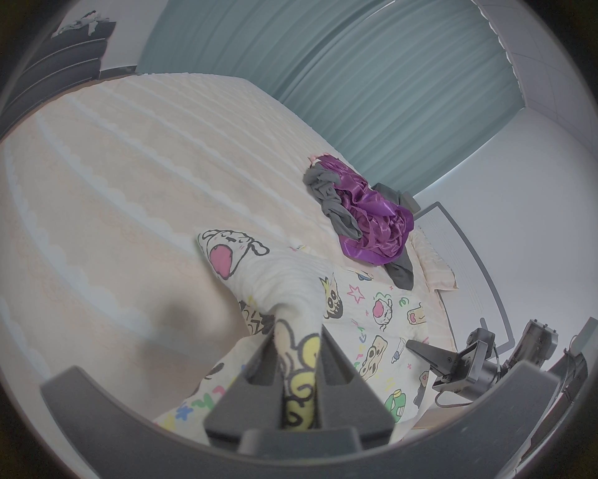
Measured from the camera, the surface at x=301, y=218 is 270 millimeters away.
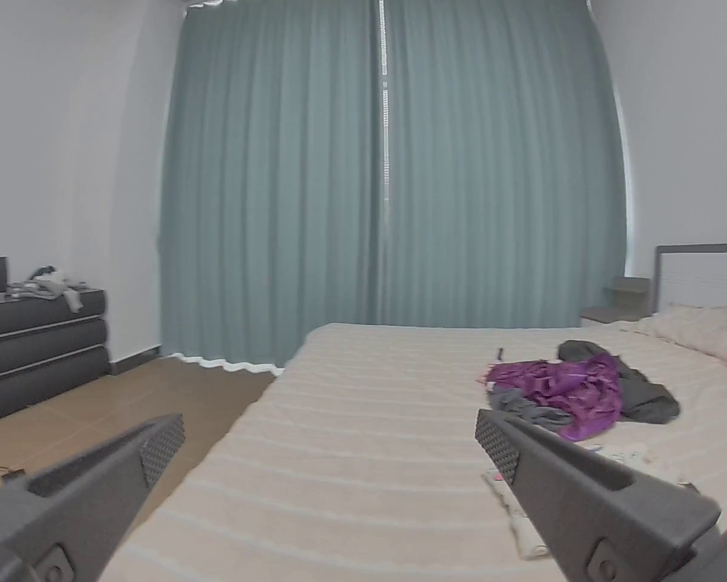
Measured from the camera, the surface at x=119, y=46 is 1333 millimeters away.
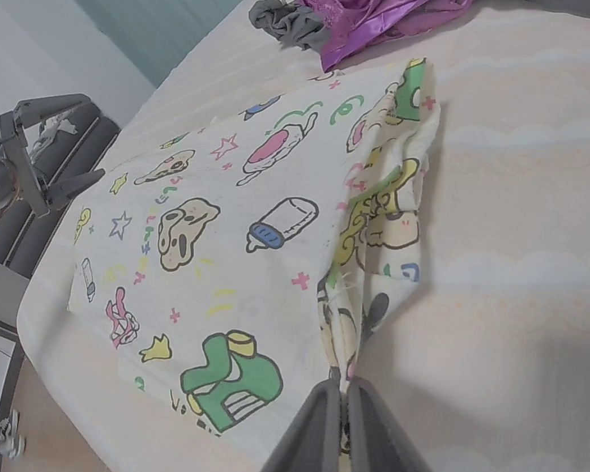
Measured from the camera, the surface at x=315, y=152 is 142 millimeters away.
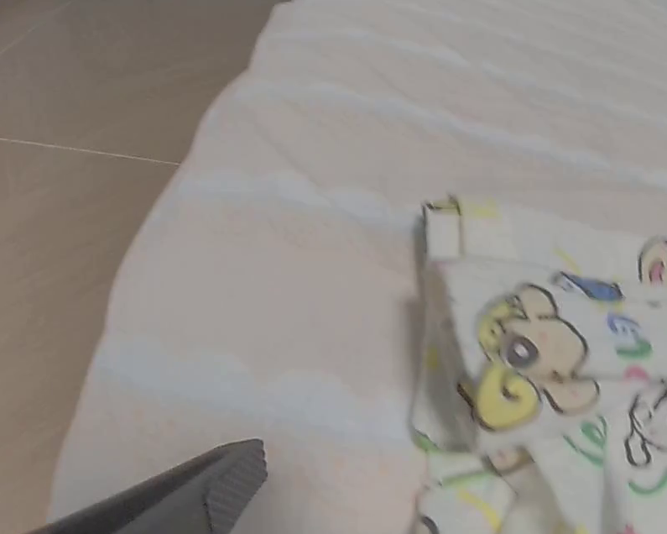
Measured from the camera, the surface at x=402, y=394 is 120 millimeters away.
